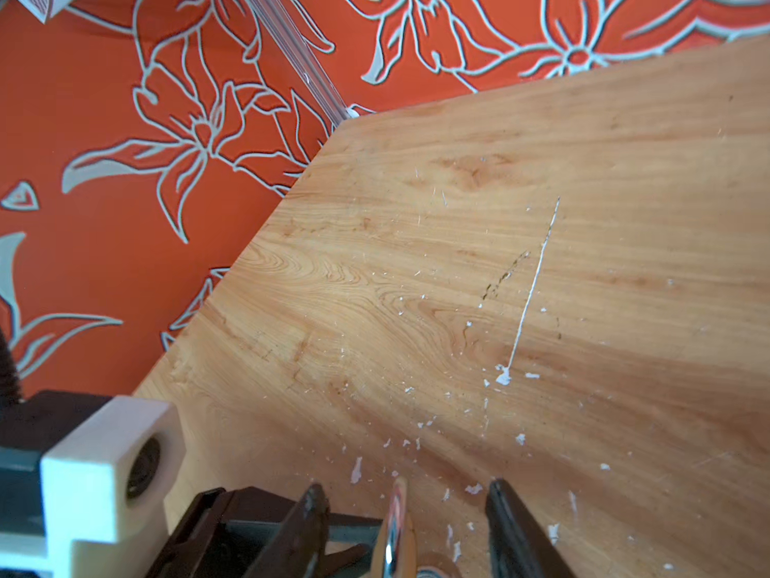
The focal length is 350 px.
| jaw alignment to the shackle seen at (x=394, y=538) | left by 0.3 cm / down by 2.0 cm |
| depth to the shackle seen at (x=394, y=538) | 10.4 cm |
